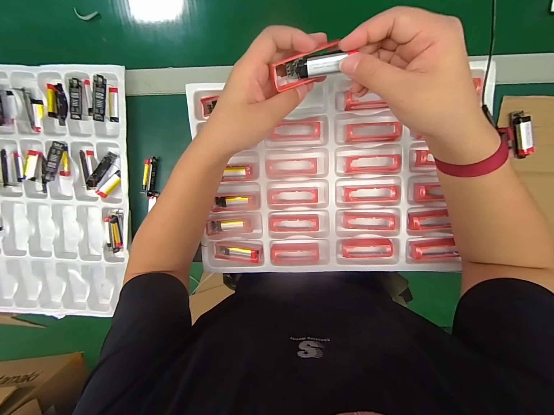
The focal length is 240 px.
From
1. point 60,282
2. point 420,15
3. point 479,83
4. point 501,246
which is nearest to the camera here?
point 420,15

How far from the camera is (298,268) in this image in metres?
0.403

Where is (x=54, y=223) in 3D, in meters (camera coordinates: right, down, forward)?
(-0.422, 0.030, 0.447)

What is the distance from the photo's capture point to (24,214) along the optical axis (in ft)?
1.468

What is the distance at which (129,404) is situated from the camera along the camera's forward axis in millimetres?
200

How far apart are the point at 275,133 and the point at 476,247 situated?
1.063 ft

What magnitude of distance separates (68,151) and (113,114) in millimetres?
104

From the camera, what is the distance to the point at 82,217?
437 millimetres

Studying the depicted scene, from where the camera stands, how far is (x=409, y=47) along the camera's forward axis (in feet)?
0.658

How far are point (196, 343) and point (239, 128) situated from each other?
0.793 ft

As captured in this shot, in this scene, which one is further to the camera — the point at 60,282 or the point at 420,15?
the point at 60,282

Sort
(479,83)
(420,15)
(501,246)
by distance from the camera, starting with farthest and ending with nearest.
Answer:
(479,83) → (501,246) → (420,15)

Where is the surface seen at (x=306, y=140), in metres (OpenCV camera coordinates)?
(0.049, -0.111, 0.392)

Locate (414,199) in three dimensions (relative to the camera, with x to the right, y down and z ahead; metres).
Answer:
(0.224, -0.013, 0.384)

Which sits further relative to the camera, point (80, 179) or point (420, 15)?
point (80, 179)

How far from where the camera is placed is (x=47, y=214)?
1.459ft

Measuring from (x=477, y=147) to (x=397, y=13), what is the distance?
138 mm

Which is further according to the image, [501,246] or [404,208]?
[404,208]

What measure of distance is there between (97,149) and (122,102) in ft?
0.304

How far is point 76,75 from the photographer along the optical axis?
0.396 metres

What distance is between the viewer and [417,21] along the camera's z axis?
0.611 ft

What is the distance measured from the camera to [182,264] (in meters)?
0.358

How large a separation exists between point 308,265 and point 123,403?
28.1cm
